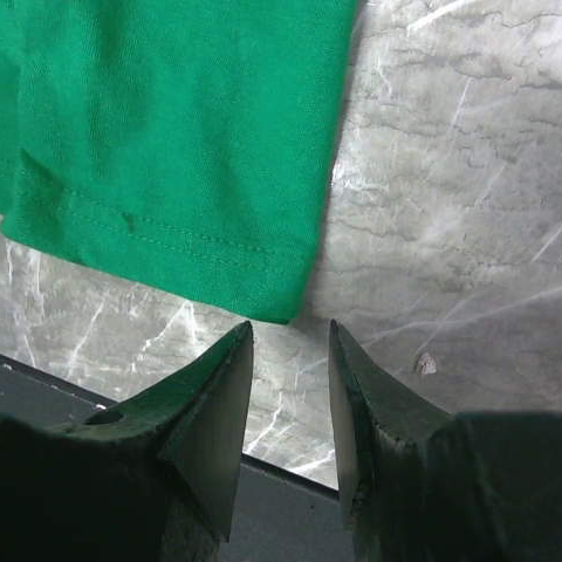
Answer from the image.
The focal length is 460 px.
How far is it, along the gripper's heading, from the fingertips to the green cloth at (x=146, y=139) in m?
0.041 metres
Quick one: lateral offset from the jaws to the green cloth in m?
0.044 metres to the left
